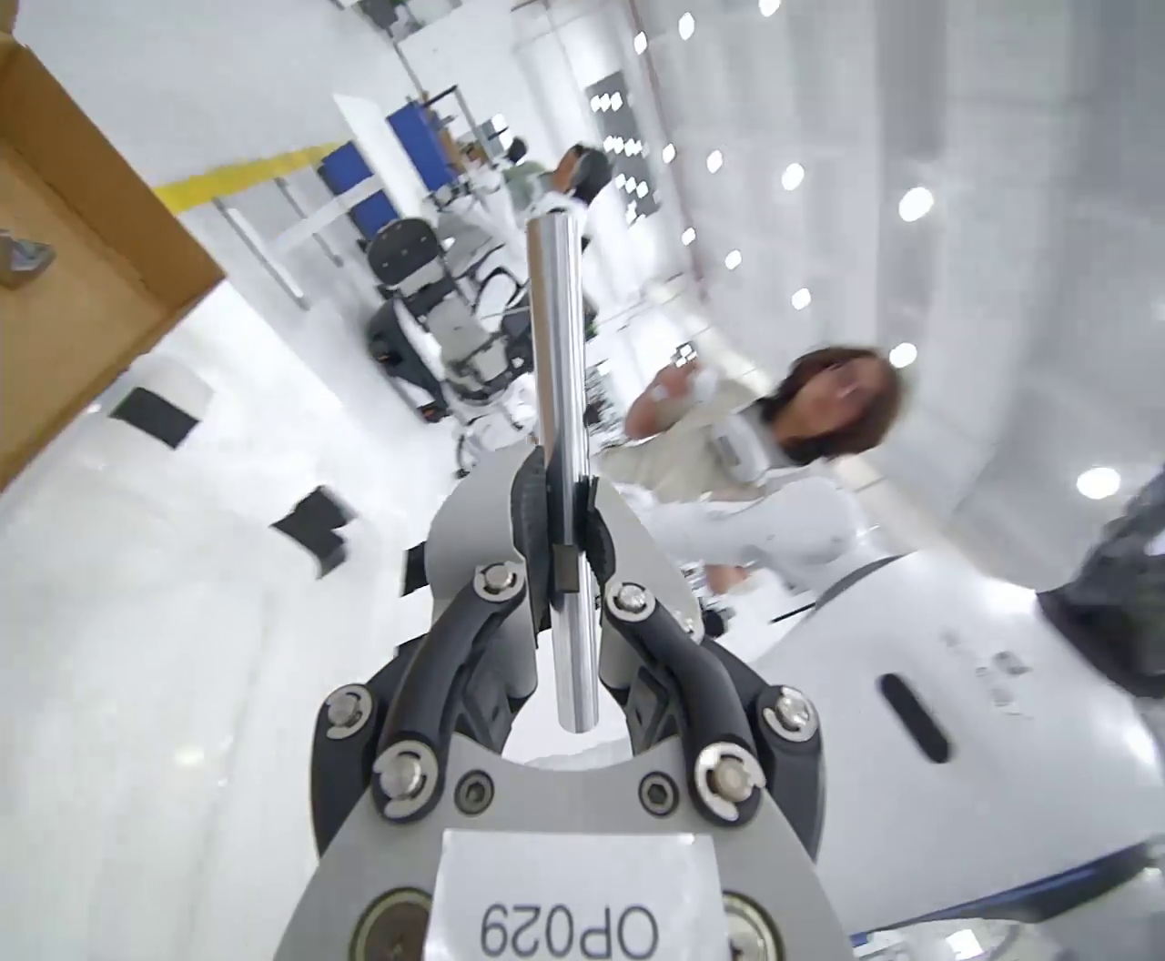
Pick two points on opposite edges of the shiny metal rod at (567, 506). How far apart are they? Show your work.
Real span ≈ 15.0 cm
Endpoints: (552, 213), (579, 731)
Span in the image = √((579 - 552)² + (731 - 213)²) = 519 px
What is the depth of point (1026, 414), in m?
3.024
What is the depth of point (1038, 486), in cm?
316.9
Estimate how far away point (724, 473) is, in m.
0.955
